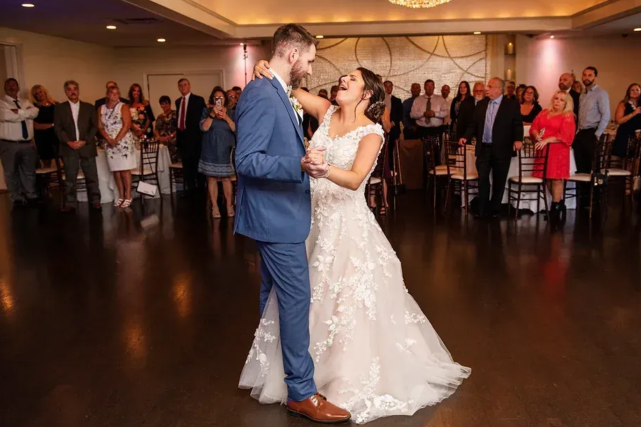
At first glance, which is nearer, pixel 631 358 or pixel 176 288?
pixel 631 358

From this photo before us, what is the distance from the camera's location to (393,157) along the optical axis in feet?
29.8

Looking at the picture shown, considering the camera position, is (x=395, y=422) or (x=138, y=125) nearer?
(x=395, y=422)

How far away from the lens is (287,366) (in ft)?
9.24

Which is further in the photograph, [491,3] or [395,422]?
[491,3]

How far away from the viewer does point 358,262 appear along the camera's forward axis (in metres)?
3.04

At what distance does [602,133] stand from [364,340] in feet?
22.2

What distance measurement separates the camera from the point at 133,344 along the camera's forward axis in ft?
12.6

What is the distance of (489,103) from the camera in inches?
300

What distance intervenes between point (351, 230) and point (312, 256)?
9.0 inches

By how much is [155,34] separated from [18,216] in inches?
186

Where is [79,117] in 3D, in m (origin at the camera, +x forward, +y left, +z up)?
(8.61, 3.28, 1.30)

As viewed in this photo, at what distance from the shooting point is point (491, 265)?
218 inches

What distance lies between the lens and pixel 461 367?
3.33 m

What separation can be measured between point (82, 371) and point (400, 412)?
179cm

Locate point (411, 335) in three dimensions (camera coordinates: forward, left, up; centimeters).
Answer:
(318, -46, -62)

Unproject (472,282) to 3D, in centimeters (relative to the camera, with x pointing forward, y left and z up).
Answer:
(501, -122, -55)

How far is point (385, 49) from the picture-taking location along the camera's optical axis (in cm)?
1361

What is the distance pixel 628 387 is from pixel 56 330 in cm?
344

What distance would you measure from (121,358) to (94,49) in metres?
11.1

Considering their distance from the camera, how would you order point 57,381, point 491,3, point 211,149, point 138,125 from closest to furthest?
1. point 57,381
2. point 211,149
3. point 138,125
4. point 491,3

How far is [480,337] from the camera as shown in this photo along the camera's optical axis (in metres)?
3.86

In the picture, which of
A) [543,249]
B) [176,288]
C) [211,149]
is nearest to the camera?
[176,288]
